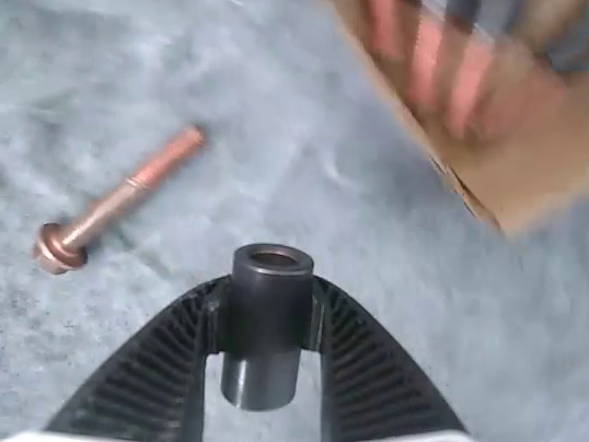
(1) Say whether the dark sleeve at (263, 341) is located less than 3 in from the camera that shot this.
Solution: no
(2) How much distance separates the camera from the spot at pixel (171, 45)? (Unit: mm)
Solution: 153
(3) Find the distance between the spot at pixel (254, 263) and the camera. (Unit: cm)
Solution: 10.3
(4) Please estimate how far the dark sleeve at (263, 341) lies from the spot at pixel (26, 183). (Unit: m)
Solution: 0.112
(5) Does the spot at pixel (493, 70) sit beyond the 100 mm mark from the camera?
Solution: yes
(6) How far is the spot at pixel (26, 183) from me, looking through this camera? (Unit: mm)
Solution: 169
